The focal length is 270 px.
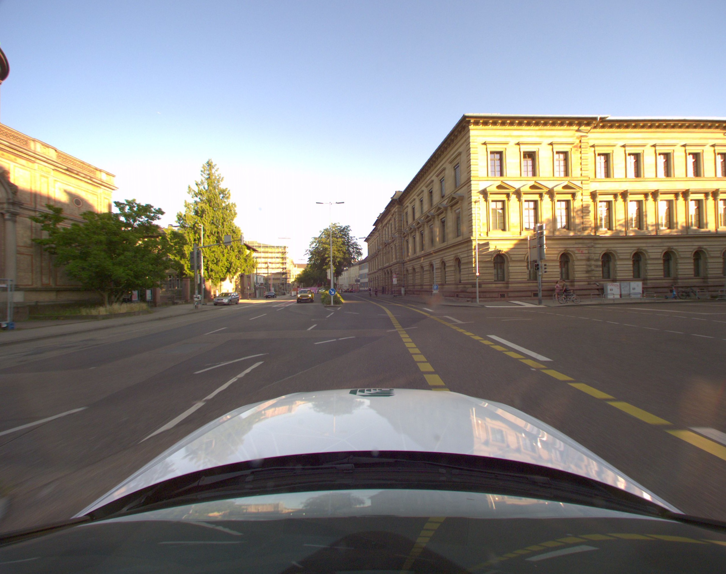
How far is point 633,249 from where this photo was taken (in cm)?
2544

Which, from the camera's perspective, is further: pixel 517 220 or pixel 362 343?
pixel 517 220

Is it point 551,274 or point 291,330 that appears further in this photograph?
point 551,274

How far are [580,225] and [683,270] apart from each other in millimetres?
11002

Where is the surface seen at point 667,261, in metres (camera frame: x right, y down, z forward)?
(29.25, -2.34, 26.56)

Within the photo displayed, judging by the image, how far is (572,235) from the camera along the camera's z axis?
24.5 metres

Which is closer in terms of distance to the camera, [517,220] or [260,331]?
[260,331]

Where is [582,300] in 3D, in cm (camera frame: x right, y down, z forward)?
(1641, 109, 2076)

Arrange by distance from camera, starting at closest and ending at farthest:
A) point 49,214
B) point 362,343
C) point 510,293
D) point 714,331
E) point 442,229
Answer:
point 362,343
point 714,331
point 49,214
point 510,293
point 442,229

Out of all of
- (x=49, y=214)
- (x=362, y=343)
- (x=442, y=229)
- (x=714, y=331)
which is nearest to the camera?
(x=362, y=343)

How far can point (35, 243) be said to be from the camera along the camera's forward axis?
53.1 feet

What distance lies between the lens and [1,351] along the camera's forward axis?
322 inches

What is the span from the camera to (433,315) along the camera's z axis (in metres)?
14.8

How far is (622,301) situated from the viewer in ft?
69.6

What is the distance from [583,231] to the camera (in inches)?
983

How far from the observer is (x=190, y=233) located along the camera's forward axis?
36.8 m

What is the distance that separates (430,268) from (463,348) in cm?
2886

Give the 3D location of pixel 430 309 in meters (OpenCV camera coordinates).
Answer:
(4.26, 1.64, 18.57)

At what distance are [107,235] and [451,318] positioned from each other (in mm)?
23330

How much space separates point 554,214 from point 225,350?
93.6 ft

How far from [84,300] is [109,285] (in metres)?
3.20

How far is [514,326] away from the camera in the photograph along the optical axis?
10.2 m

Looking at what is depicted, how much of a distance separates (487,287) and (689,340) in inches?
670
